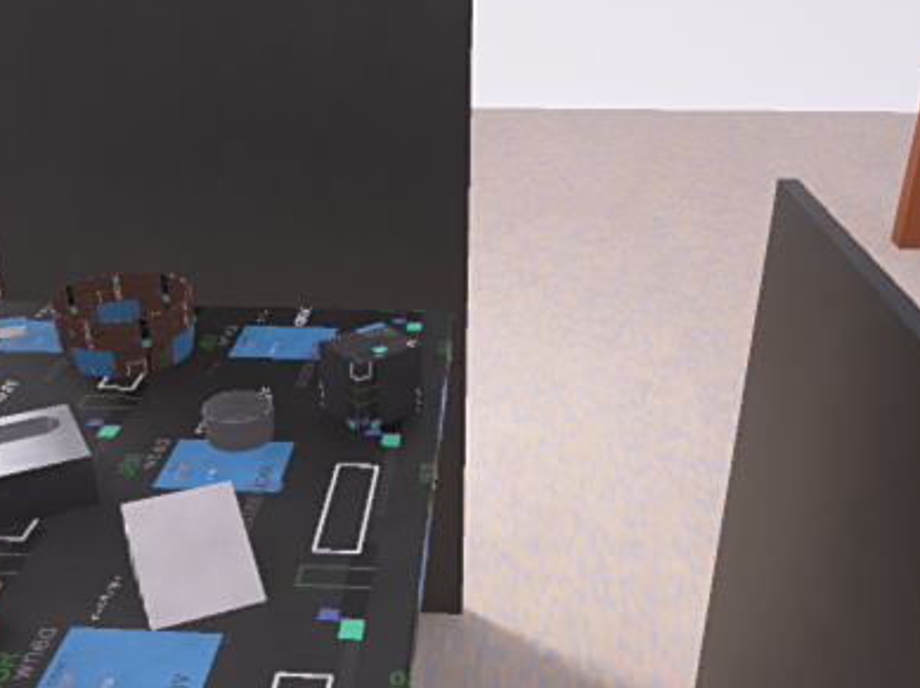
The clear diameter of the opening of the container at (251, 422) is 6 centimetres.
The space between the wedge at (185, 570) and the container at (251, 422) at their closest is 13 centimetres.
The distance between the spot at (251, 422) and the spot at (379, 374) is 12 centimetres.
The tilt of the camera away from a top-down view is 66°.
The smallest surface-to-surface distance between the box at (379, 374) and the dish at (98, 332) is 18 centimetres.
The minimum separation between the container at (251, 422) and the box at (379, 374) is 6 centimetres.
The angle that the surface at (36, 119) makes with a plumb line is 0°.
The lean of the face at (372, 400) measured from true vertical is 0°.
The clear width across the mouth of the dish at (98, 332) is 14 centimetres.
